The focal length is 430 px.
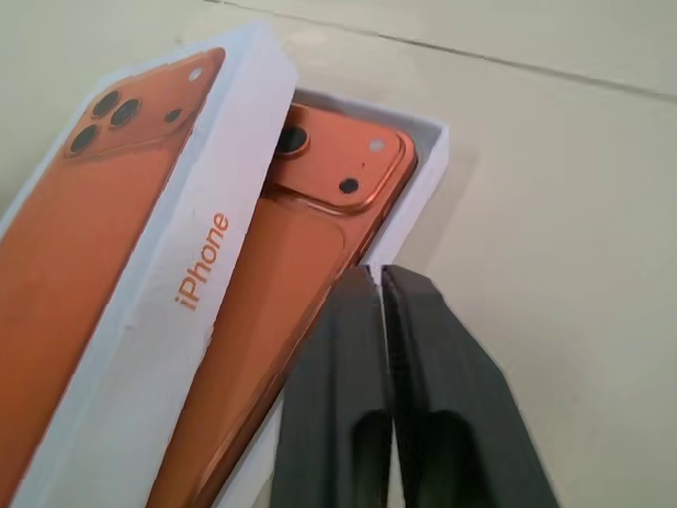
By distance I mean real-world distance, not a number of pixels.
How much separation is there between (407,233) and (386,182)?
0.058 ft

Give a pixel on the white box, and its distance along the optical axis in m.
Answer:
(436, 148), 0.145 m

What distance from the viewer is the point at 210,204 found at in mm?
120

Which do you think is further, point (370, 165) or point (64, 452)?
point (370, 165)

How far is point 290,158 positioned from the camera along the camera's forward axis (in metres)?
0.152

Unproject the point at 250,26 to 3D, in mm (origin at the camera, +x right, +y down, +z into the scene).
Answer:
(-29, -76, 142)

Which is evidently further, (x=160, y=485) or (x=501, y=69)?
(x=501, y=69)

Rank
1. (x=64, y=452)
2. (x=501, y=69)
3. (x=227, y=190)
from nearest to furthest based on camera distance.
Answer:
(x=64, y=452) → (x=227, y=190) → (x=501, y=69)

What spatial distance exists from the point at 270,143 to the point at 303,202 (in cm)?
2.2

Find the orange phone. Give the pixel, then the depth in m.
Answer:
(328, 202), 0.139 m

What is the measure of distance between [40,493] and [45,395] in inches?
0.89

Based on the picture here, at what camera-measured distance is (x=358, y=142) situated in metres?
0.149

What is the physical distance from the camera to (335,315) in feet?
0.242

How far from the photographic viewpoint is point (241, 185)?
0.126m

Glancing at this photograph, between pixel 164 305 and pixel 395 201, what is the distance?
7.6cm

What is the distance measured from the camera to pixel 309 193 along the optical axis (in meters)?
0.143

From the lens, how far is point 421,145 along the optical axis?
15.2 centimetres

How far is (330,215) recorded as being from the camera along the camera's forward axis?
13.8 centimetres

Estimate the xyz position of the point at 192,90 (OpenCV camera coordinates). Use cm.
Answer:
(-4.7, -5.3, 13.9)
